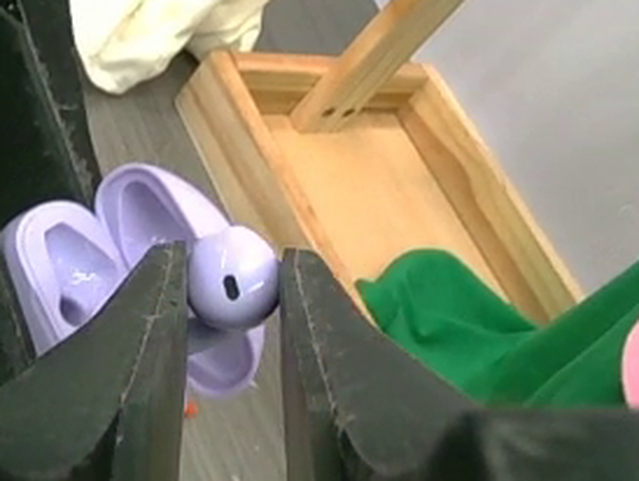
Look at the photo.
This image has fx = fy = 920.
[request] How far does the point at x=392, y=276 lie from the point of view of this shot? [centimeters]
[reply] Close to 59.8 cm.
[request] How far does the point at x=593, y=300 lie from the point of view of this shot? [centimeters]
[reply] Close to 46.7 cm.
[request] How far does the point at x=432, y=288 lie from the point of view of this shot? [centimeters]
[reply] Close to 62.6 cm.
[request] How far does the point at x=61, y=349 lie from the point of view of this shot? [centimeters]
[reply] Close to 10.0 cm.
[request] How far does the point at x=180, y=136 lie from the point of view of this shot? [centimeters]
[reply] Close to 58.9 cm.
